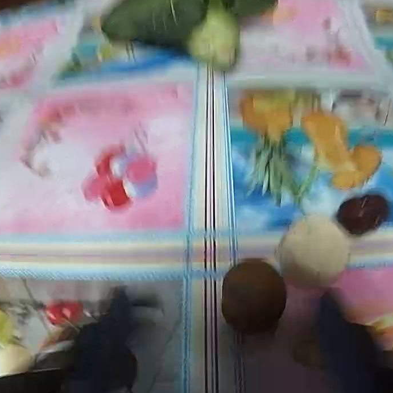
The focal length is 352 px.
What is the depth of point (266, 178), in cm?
17.3
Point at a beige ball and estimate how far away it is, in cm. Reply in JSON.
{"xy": [312, 250], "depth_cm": 12.7}
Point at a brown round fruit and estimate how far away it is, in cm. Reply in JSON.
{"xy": [253, 296], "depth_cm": 11.1}
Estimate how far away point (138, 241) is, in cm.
14.9
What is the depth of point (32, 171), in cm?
18.1
